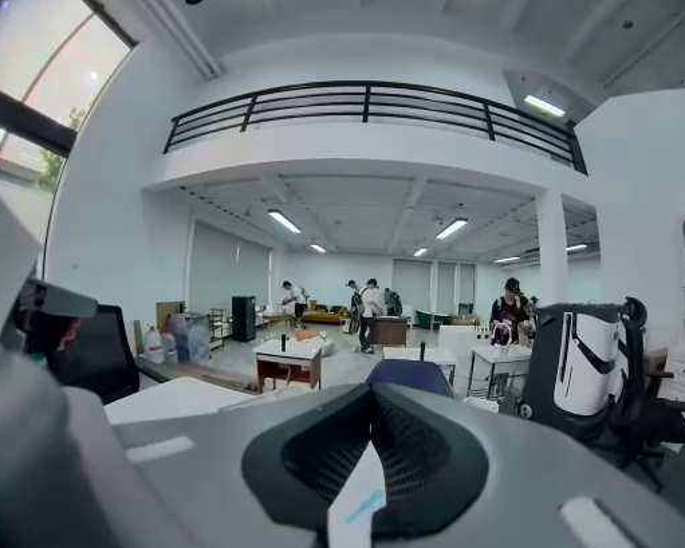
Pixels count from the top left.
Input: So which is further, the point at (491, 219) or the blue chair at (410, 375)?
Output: The point at (491, 219).
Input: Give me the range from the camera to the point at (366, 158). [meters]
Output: About 1.728 m.
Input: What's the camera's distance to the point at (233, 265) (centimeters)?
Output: About 477.1 cm.
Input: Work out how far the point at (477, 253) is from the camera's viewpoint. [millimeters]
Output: About 4323 mm.
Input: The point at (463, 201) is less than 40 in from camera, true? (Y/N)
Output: N.
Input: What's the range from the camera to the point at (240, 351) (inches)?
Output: About 143.8 in.
